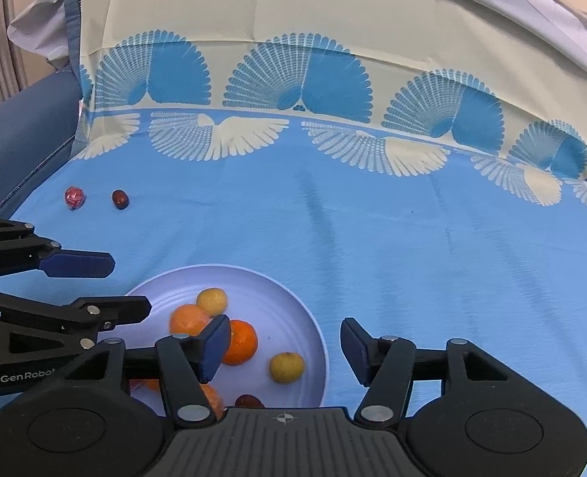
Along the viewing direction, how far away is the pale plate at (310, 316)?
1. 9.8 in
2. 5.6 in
1
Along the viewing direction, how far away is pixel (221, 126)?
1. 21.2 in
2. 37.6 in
1
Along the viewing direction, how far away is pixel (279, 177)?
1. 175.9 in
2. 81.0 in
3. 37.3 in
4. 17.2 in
4
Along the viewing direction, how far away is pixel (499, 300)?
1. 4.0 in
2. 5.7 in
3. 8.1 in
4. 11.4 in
4
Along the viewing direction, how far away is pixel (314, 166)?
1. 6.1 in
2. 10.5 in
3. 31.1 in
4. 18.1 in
4
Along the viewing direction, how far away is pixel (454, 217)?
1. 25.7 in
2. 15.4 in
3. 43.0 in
2
